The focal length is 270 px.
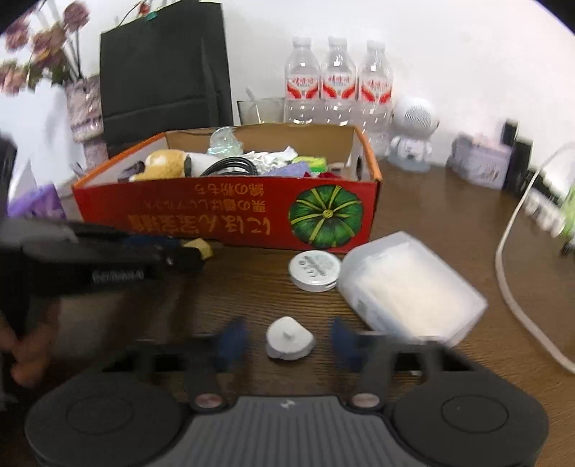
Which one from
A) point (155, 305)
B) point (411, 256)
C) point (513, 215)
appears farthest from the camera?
point (513, 215)

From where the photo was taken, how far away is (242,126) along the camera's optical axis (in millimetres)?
375

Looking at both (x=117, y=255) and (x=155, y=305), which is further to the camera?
(x=155, y=305)

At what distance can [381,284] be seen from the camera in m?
0.143

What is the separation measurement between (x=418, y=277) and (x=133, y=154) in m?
0.398

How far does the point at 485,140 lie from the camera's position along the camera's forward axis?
0.369m

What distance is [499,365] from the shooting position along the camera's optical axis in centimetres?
13.3

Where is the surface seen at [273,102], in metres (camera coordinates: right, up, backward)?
(-0.030, 0.298, -0.447)

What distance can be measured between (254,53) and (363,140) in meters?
0.318

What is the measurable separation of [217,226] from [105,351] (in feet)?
0.464

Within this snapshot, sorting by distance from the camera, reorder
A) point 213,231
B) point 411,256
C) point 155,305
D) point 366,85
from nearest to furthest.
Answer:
point 411,256 → point 155,305 → point 213,231 → point 366,85

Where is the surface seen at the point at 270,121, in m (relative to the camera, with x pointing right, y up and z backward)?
(-0.035, 0.259, -0.453)

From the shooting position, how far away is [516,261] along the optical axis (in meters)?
0.218

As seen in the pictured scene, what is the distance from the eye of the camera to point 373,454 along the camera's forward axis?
0.039 metres

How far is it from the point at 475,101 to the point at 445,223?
1.104 ft

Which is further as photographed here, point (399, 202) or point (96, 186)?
point (399, 202)

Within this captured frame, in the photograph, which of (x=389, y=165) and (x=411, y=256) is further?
(x=389, y=165)

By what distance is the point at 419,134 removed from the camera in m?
0.387

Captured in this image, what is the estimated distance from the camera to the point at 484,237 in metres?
0.255

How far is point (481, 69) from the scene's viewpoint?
314 millimetres

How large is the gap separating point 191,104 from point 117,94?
0.177m

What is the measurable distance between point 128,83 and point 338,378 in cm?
55.3

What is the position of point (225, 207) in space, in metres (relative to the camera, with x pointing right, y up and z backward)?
(-0.053, 0.043, -0.215)
